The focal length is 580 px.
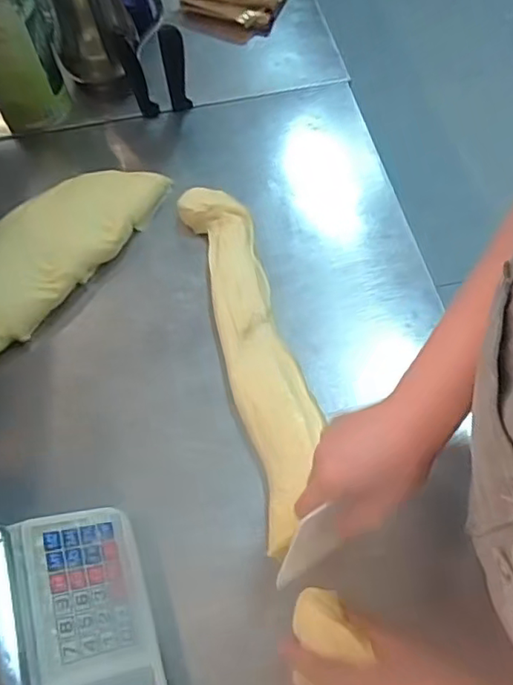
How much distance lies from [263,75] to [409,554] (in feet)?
2.204

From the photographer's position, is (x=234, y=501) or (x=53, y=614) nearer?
(x=53, y=614)

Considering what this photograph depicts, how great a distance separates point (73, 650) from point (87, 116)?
25.99 inches

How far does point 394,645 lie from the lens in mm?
466

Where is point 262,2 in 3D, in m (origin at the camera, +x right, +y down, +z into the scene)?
(0.009, -0.501, 0.871)

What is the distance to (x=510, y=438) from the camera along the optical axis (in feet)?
0.842

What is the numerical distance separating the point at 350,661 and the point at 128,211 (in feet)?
1.803

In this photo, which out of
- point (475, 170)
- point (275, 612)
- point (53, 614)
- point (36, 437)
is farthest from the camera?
point (475, 170)

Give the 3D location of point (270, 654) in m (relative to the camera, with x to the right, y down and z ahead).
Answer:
(0.013, 0.283, 0.517)

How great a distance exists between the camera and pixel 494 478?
0.909 feet

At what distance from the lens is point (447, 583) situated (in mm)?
542

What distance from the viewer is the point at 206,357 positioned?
25.89 inches

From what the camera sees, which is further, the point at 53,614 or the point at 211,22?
the point at 211,22

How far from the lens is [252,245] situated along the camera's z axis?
0.697m

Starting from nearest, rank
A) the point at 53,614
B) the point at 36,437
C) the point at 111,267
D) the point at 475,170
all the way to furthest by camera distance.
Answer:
the point at 53,614, the point at 36,437, the point at 111,267, the point at 475,170

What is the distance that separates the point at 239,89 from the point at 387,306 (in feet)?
1.296

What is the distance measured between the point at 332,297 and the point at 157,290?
0.207 metres

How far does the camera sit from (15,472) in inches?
23.26

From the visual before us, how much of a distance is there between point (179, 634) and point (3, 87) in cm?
66.0

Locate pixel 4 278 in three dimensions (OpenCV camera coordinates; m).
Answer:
(-0.274, -0.069, 0.631)

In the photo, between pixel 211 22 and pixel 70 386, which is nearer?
pixel 70 386

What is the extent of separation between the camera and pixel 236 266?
0.679 meters

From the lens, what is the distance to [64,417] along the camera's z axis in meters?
0.619
